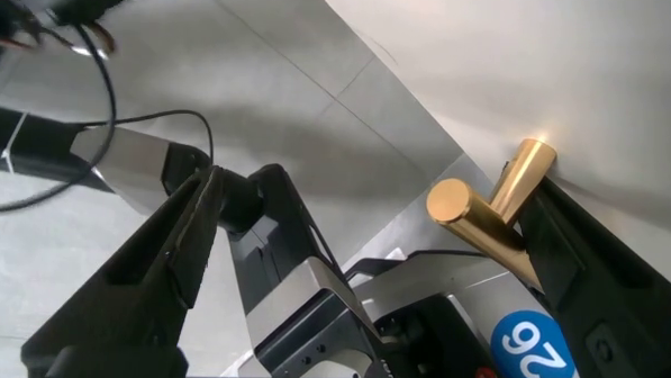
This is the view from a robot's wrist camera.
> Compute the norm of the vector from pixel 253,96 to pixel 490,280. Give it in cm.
About 47.1 cm
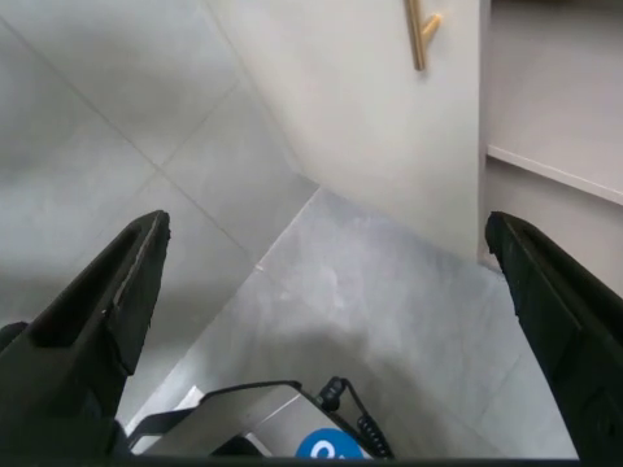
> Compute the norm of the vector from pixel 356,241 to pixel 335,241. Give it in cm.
About 4.7 cm
